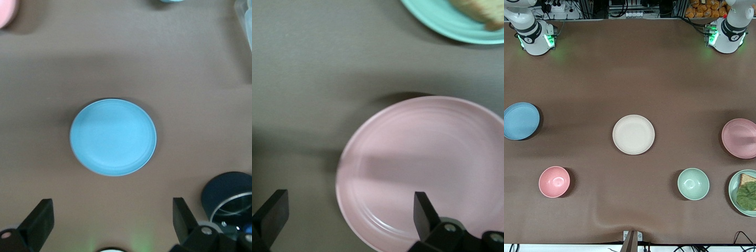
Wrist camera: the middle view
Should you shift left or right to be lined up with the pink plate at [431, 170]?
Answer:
right
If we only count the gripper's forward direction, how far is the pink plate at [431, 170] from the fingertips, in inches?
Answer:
3.1 inches
